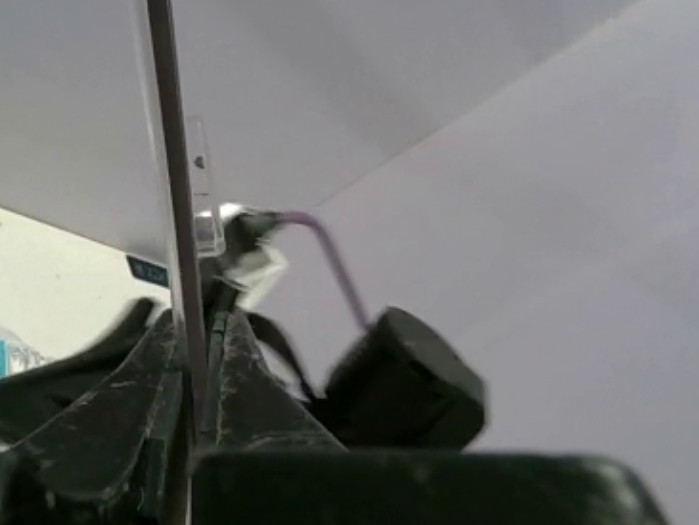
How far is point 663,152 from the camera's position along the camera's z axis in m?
0.860

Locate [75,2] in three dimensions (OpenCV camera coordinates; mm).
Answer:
(-206, -196, 538)

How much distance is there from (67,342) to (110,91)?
0.244m

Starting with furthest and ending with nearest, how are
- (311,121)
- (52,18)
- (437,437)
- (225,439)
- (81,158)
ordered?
(311,121)
(81,158)
(52,18)
(437,437)
(225,439)

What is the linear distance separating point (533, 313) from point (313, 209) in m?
0.308

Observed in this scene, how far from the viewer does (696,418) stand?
79.7 centimetres

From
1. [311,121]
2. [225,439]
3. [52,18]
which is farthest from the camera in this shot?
[311,121]

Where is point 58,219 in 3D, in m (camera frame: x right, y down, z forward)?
(-0.310, -0.046, 0.768)

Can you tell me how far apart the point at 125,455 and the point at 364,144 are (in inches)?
33.83

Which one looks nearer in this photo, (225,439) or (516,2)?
(225,439)

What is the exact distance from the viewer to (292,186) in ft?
3.051

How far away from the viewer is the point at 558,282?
2.863 feet

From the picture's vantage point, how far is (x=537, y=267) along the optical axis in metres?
0.885

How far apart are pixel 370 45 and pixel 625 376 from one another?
43.0 cm

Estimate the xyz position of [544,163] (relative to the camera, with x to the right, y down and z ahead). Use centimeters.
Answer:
(22.1, -11.4, 90.5)

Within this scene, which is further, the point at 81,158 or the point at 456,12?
the point at 456,12

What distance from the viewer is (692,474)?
0.788 m

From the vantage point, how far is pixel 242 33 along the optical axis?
65.5 centimetres

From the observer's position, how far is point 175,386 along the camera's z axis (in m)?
0.100

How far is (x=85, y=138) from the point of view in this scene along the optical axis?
678mm

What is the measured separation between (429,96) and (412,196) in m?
0.129

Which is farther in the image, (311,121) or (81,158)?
(311,121)

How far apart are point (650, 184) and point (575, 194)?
2.93 inches
